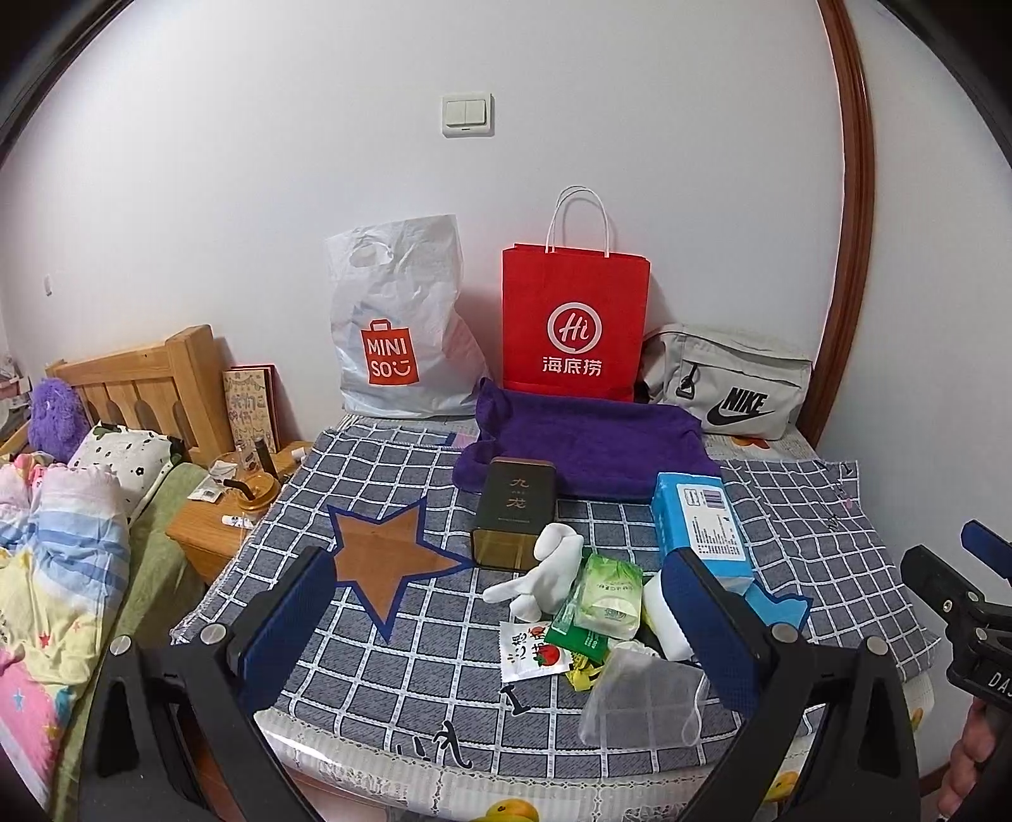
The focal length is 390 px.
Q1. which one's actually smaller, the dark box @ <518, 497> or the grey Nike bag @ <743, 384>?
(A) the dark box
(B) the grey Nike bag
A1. A

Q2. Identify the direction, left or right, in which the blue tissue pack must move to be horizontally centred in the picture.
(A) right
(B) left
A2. B

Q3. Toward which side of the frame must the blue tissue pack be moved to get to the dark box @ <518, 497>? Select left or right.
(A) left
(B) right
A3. A

